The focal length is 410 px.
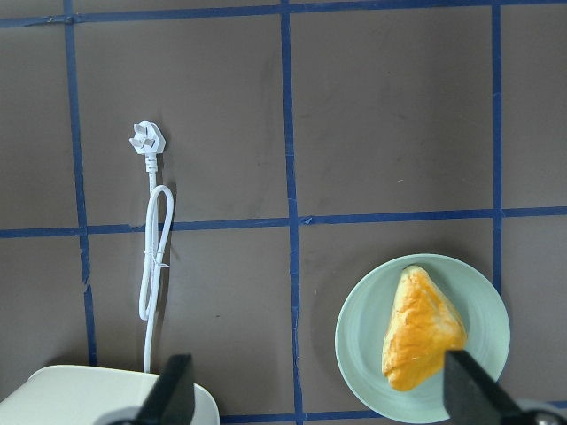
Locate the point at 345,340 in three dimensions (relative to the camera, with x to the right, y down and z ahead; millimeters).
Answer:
(69, 148, 475)

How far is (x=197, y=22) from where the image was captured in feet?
1.498

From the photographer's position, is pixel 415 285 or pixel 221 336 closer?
pixel 415 285

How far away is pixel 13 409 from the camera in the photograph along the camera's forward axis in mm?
393

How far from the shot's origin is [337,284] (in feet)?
1.584

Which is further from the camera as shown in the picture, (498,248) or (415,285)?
(498,248)

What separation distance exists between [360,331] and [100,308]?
308 mm

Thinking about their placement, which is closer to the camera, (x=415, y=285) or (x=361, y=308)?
(x=415, y=285)

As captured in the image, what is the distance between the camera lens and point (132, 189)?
475 millimetres

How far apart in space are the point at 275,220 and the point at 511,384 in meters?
0.346

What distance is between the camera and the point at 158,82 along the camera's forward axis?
1.519 ft

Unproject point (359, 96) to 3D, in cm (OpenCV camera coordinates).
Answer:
(8.3, -13.0, 46.3)

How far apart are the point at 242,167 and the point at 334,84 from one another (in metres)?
0.140

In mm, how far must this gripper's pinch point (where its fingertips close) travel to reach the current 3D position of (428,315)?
315

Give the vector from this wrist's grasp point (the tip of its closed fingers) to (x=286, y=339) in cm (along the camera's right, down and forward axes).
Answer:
(-1.0, 9.3, 32.9)

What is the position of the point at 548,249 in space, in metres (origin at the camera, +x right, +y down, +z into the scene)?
(0.306, 0.043, 0.477)

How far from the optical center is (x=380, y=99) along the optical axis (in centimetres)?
46.3

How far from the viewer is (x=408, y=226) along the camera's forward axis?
18.74 inches

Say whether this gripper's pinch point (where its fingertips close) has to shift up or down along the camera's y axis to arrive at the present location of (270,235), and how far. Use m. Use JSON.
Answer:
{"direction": "up", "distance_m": 0.031}

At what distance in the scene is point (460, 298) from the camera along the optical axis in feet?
1.555

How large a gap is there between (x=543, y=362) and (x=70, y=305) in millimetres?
568

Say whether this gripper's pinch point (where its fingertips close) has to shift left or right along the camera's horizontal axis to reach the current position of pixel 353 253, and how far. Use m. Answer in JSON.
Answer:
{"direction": "right", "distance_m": 0.067}

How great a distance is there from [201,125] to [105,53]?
0.133 metres

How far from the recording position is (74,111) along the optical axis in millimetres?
467

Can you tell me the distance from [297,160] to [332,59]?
0.388 ft
